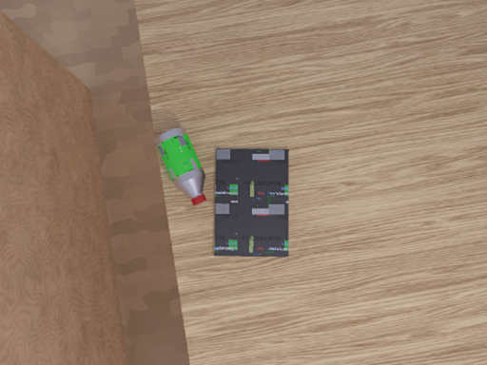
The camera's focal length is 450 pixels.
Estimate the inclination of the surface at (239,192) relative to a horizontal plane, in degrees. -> 0 degrees.
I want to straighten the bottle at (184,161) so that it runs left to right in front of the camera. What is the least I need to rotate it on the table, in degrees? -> 66 degrees.
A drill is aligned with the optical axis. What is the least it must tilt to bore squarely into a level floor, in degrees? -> 6 degrees.
